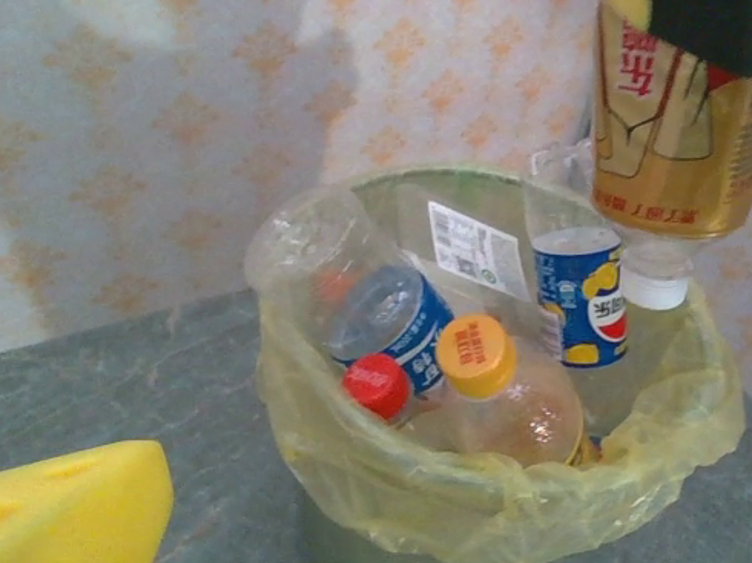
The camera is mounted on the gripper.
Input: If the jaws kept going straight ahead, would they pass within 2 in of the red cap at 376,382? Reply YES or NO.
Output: NO
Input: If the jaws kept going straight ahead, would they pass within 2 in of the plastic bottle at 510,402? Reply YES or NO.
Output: NO
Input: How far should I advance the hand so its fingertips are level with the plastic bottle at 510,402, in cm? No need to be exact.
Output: 13 cm
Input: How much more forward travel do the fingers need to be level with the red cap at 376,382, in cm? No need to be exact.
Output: 15 cm
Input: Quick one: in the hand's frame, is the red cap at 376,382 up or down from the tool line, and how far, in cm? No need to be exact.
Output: down 11 cm
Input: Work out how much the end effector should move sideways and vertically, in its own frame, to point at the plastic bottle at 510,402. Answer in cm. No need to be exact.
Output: right 2 cm, down 11 cm
